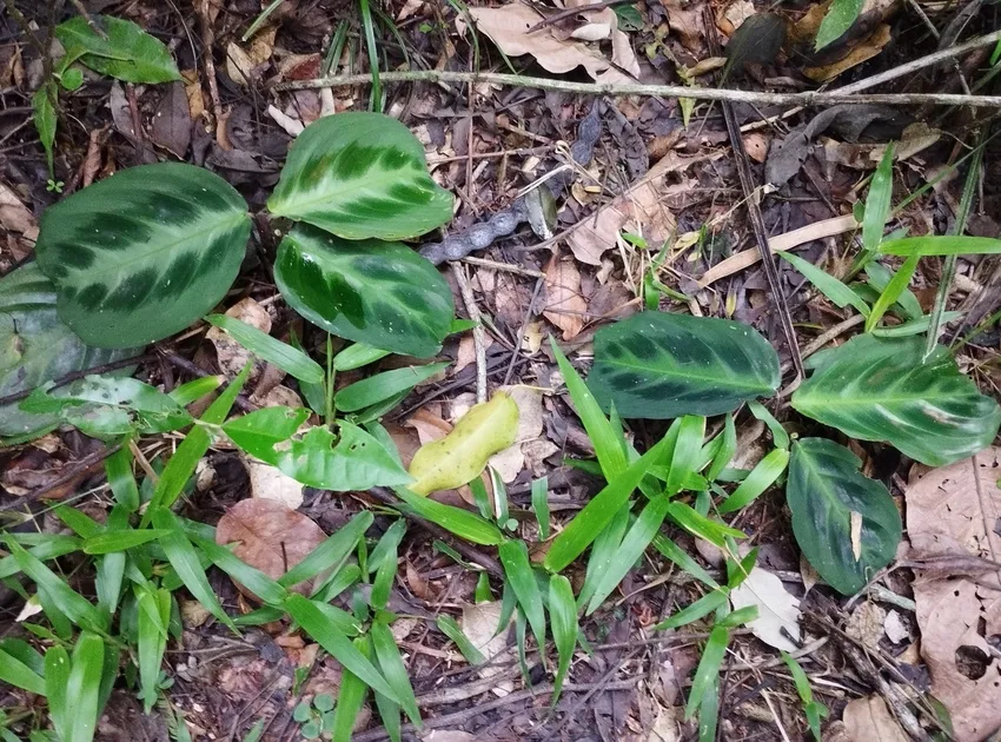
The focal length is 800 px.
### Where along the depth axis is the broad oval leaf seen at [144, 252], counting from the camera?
19.5in

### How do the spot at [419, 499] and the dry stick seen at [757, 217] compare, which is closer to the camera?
the spot at [419, 499]

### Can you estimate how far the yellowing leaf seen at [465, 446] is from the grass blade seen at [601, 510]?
3.8in

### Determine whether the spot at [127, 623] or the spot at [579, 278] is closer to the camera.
the spot at [127, 623]

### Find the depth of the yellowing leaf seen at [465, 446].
20.5in

